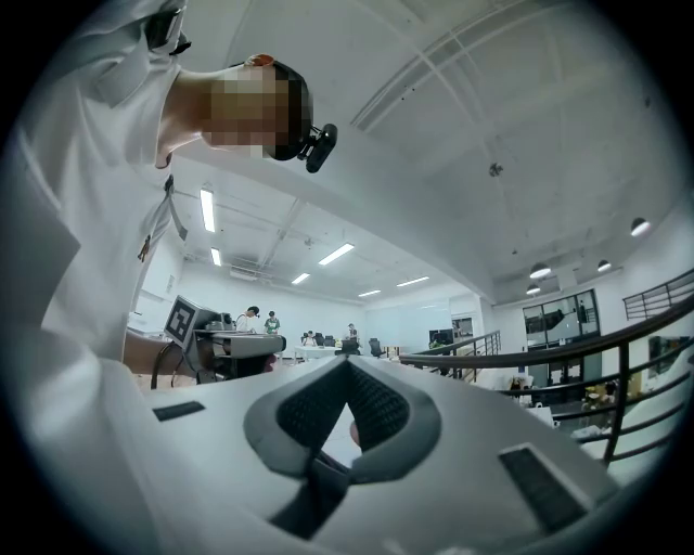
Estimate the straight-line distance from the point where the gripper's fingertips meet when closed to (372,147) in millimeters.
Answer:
2244

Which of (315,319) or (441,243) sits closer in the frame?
(441,243)

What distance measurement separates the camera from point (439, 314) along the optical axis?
513.9 cm

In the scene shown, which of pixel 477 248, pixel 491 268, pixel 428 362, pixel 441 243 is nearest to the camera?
pixel 428 362

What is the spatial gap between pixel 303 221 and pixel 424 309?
15.851ft

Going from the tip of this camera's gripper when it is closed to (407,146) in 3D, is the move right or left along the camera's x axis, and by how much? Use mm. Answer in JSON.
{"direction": "right", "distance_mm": 779}

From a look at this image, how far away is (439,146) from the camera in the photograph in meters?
1.710

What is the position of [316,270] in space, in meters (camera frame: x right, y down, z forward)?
(-1.243, -0.198, 6.063)

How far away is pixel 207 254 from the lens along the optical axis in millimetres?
4623

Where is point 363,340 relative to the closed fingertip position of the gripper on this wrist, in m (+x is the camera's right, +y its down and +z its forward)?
(0.577, 2.512, 6.070)

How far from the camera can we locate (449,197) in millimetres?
2530

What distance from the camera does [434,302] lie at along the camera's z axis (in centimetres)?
536.0

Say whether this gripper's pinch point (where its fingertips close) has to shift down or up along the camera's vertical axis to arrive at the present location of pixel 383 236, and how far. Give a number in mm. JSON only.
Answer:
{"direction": "up", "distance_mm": 458}

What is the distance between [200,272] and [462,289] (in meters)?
9.068

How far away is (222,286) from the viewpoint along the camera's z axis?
4.816 meters

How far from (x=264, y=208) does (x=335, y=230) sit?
1621 mm

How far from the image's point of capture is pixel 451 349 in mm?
1889

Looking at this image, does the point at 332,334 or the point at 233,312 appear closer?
the point at 233,312

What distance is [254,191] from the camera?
98.19 inches

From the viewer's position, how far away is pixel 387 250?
178.56 inches

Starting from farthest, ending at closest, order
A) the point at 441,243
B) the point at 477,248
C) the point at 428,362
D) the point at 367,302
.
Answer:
the point at 367,302 → the point at 477,248 → the point at 441,243 → the point at 428,362

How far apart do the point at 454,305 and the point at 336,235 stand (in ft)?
15.286

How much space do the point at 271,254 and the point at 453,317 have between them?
6369 mm

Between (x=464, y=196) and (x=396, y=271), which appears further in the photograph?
(x=396, y=271)

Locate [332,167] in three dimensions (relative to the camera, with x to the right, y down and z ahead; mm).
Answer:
(-137, -880, 1188)

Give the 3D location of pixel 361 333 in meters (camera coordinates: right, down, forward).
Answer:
(0.510, 2.384, 6.551)

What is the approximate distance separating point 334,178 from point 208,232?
4364 mm
